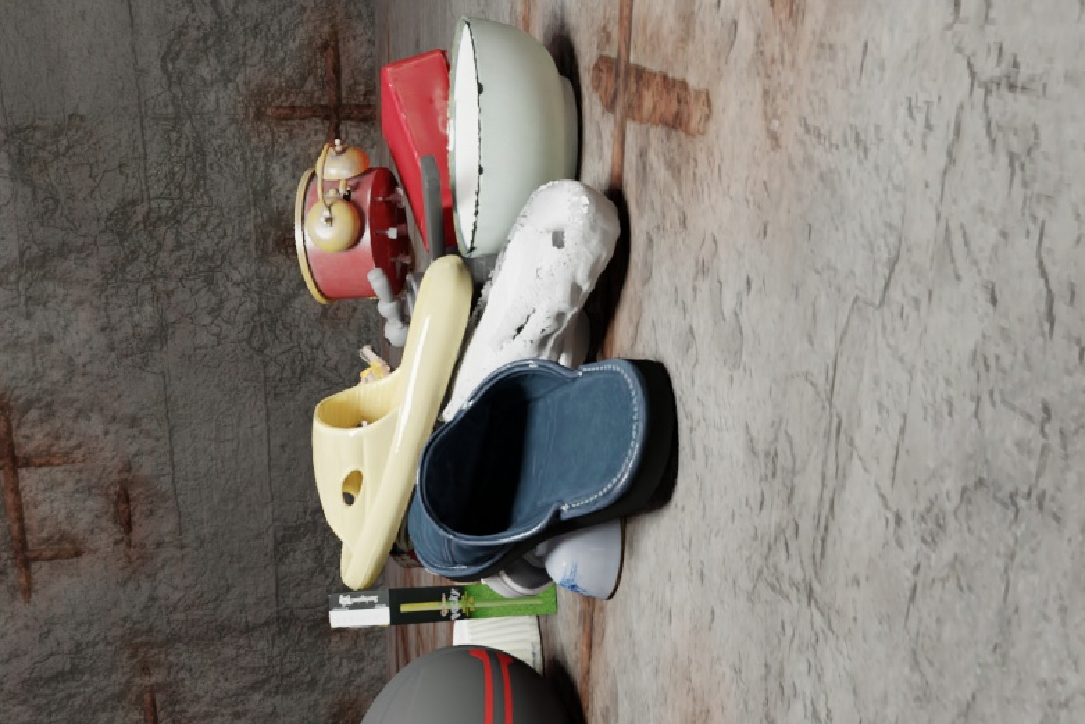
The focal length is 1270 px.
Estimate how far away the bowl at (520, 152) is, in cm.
84.4
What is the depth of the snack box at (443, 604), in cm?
93.9
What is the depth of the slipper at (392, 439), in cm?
90.0
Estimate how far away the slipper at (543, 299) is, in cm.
79.6
